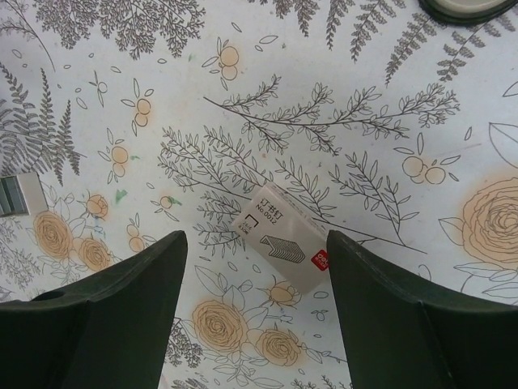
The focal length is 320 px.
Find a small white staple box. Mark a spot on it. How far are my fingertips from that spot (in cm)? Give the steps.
Where the fingertips would meet: at (256, 239), depth: about 14.9 cm
Small white staple box: at (272, 223), depth: about 16.1 cm
Ahead = object depth - fingertip depth = 16.1 - 14.9 = 1.2 cm
Right of the fingertips: about 0.8 cm
Down from the fingertips: about -0.6 cm
Distance = sqrt(ahead^2 + right^2 + down^2) = sqrt(1.2^2 + 0.8^2 + (-0.6)^2) = 1.6 cm
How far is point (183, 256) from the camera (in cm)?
14.3
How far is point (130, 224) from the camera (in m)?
0.21
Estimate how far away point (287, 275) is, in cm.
16.4
